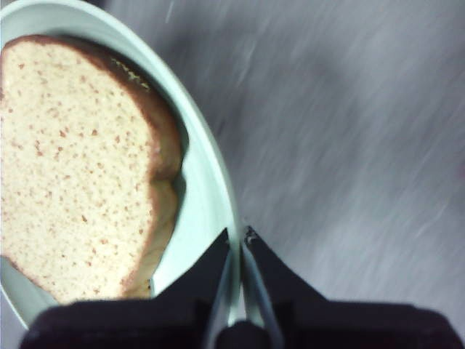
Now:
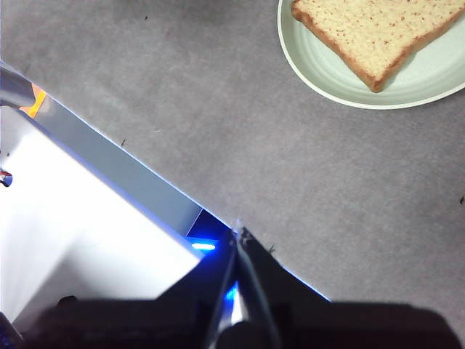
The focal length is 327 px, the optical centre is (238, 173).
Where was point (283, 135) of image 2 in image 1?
hidden
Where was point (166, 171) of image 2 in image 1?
out of view
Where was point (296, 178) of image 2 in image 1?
out of view
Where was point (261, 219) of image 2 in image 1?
out of view
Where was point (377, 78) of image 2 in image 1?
hidden
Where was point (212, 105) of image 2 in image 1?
hidden
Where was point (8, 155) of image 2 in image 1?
out of view
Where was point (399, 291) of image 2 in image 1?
out of view
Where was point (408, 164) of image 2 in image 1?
hidden
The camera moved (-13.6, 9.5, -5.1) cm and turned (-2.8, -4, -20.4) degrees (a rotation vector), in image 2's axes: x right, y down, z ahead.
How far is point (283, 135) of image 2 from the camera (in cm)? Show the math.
In image 1: hidden, so can't triangulate
Depth ≈ 32.3 cm
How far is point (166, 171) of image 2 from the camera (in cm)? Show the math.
In image 1: out of view, so can't triangulate
Depth ≈ 36.8 cm
